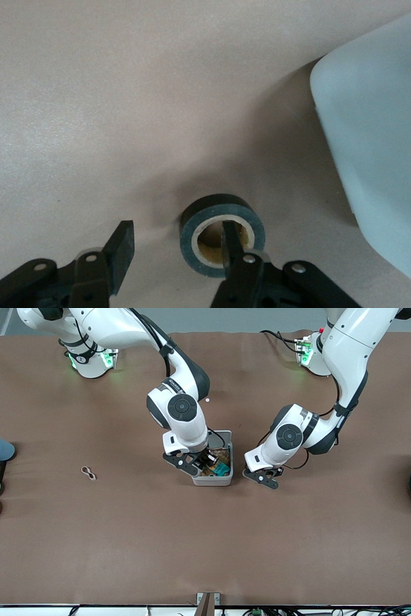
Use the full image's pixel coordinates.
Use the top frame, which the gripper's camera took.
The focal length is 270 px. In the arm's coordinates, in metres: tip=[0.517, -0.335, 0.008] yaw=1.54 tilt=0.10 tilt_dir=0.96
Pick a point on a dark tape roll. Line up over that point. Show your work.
Dark tape roll: at (198, 218)
Going straight down, the gripper lands at: (176, 246)
Error right in the image ≈ 0.013 m
Error up in the image ≈ 0.018 m
Image right, in the arm's axes = (cos(yaw), sin(yaw)) = (cos(1.54), sin(1.54)) = (0.031, 1.000)
Image up, in the arm's axes = (-sin(yaw), cos(yaw)) = (-1.000, 0.031)
Move = error right × image right + error up × image up = 0.013 × (0.031, 1.000) + 0.018 × (-1.000, 0.031) = (-0.018, 0.014) m
Target = tip + move = (0.517, -0.335) + (-0.018, 0.014) = (0.499, -0.321) m
Length of the move = √((-0.018)² + 0.014²) = 0.023 m
Already lined up (within 0.02 m)? 0.023 ≥ 0.02, so no
